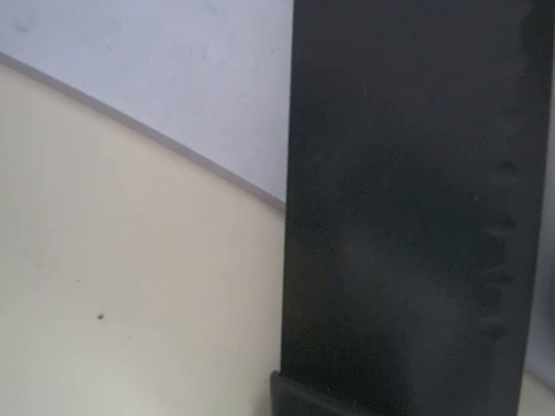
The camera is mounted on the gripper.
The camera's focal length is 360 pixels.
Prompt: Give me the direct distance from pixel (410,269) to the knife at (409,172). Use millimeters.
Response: 25 mm

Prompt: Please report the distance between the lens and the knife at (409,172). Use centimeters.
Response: 10.0 cm

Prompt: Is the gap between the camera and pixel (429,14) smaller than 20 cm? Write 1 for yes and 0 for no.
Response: 1

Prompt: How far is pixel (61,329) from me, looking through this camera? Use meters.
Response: 0.104 m

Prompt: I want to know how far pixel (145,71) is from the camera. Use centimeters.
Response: 10.3 cm

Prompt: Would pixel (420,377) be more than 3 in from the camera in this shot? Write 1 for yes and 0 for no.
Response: 1

